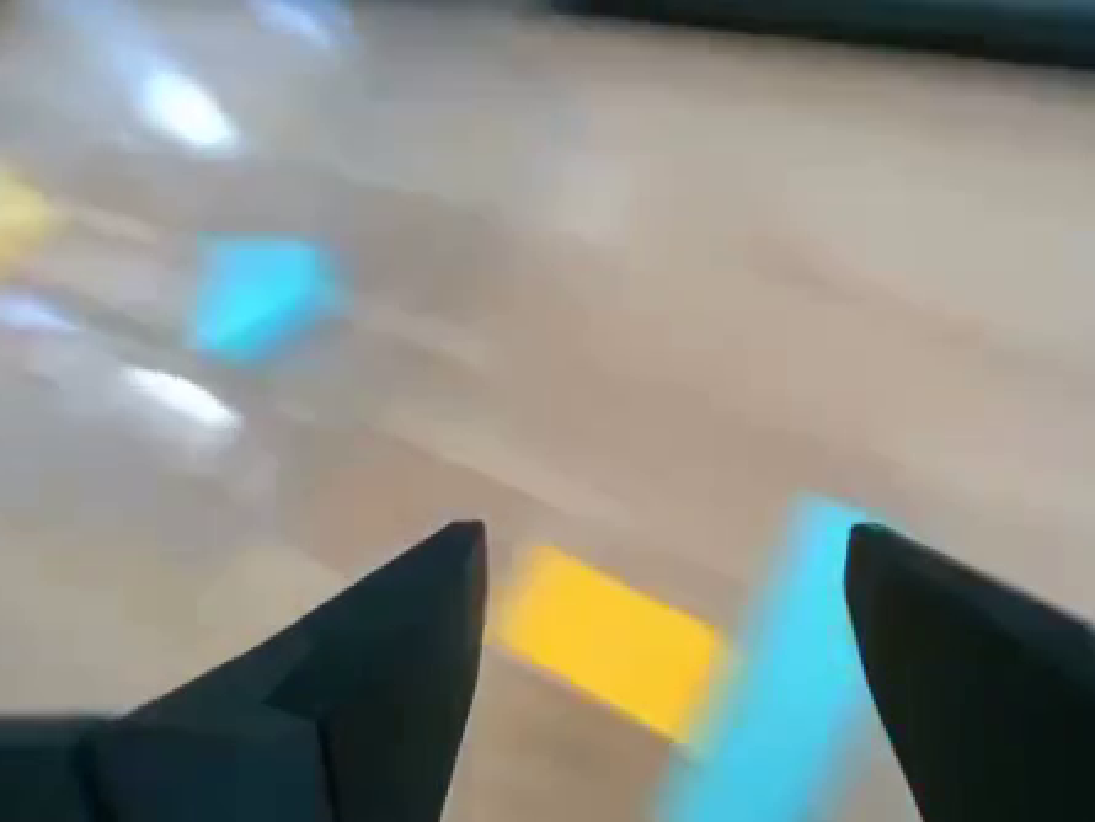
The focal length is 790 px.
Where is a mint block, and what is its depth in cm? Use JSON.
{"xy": [266, 296], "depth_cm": 32.2}
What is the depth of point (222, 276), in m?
0.335
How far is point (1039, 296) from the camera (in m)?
0.233
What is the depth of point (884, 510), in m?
0.219
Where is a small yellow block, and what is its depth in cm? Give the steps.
Location: (604, 641)
Edge pixels: (512, 585), (706, 691)
Apparent size = sqrt((706 - 512)**2 + (691 - 585)**2) = 221 px
True size ~ 6.5 cm
Distance from the camera = focal length * true size / apparent size = 790 * 6.5 / 221 = 23.2 cm
